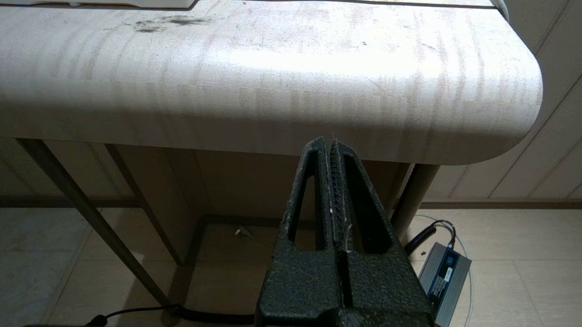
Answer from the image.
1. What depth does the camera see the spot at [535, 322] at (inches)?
Roughly 30 in from the viewpoint.
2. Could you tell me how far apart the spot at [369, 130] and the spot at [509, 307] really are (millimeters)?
It's about 819 mm.
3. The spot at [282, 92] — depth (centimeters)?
The depth is 22 cm.
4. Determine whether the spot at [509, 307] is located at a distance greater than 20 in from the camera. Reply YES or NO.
YES
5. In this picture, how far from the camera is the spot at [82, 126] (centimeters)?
The camera is 25 cm from the spot at [82, 126].
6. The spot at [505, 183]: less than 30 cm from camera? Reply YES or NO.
NO
